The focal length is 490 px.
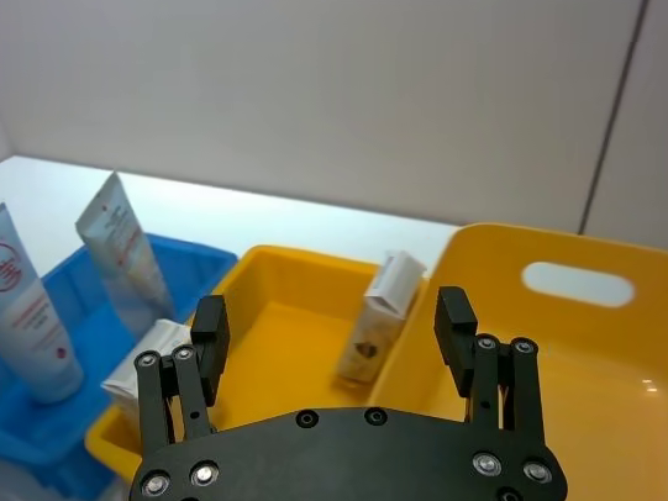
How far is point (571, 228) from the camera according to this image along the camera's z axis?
22.09 inches

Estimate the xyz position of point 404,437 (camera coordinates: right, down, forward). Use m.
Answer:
(0.016, 0.043, 0.111)

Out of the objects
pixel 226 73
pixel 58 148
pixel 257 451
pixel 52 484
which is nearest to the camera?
pixel 257 451

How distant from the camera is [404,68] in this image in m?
0.525

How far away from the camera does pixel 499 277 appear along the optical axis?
0.425 metres

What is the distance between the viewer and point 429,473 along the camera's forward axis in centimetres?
10.3

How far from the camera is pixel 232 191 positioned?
71.1 centimetres

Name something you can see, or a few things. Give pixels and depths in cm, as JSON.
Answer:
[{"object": "tubes", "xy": [21, 320], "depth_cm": 37.6}]

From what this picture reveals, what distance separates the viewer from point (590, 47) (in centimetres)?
44.8

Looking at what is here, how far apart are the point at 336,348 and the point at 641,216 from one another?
1.155ft

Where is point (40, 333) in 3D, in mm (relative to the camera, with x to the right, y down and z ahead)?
(-247, 70, 393)

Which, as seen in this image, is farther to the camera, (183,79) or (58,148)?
(58,148)

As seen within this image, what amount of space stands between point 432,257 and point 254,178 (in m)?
0.287

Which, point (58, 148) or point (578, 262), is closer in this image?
point (578, 262)

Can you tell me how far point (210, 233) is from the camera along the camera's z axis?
24.89 inches

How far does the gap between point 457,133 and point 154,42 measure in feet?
1.342

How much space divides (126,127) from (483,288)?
1.943ft

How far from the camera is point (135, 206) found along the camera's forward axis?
0.703 metres
